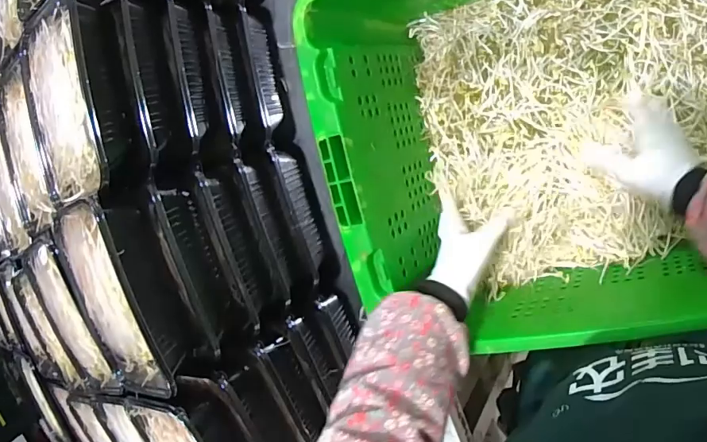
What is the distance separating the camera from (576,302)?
1.527 ft

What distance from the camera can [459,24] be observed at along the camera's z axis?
581 millimetres

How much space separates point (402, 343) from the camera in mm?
433

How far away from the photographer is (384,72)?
55.9 cm

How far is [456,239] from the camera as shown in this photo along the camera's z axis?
0.519 meters

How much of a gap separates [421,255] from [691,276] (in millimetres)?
309

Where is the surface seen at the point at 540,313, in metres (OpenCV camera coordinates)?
(0.191, 0.099, 0.477)

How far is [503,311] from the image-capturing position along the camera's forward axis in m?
0.510

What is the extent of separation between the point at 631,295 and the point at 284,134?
0.453m

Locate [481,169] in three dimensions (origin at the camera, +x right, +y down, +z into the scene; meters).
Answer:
(0.151, -0.061, 0.564)

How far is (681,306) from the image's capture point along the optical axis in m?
0.379

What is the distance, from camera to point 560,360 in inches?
16.52

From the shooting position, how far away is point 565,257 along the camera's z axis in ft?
1.786

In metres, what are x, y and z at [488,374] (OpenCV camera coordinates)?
(0.245, 0.297, 0.882)
